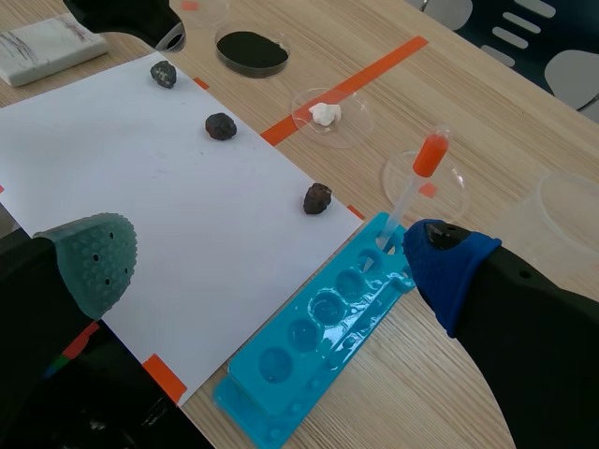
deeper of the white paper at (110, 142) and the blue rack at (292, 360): white paper
